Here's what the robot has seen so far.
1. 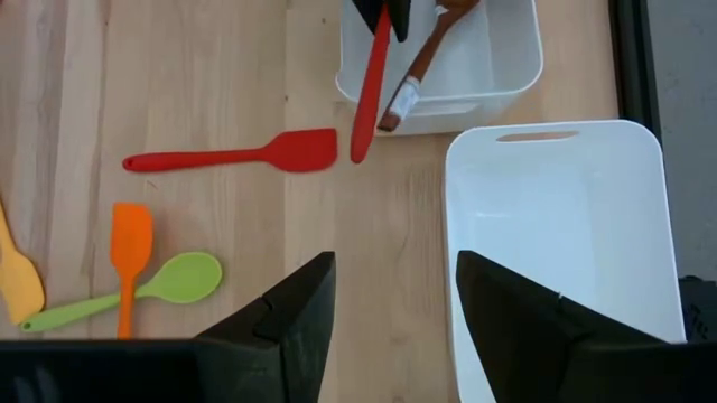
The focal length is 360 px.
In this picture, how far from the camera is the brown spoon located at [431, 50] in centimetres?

29 centimeters

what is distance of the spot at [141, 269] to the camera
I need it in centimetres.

32 centimeters

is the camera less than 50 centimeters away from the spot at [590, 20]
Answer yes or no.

Yes

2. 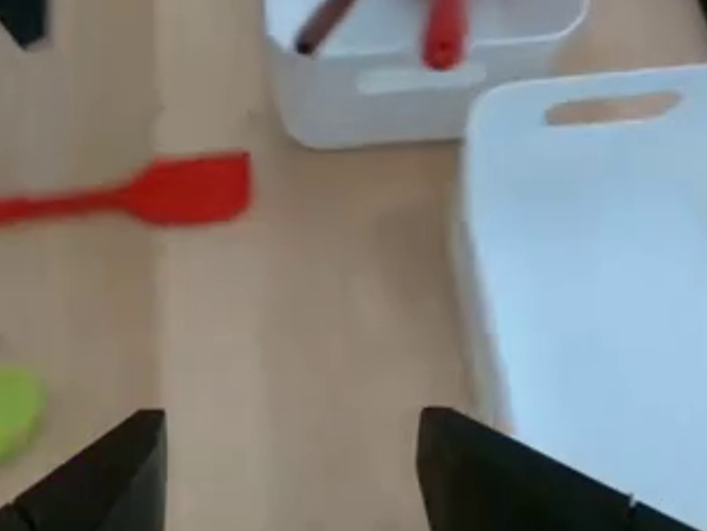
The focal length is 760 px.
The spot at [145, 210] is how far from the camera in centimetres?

38 centimeters

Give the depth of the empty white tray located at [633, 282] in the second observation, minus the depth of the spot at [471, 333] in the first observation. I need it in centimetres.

29 centimeters

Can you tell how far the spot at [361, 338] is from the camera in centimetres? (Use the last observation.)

36 centimeters

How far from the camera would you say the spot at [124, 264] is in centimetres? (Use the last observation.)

37 centimeters

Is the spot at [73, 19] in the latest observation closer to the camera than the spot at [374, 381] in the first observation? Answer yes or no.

No

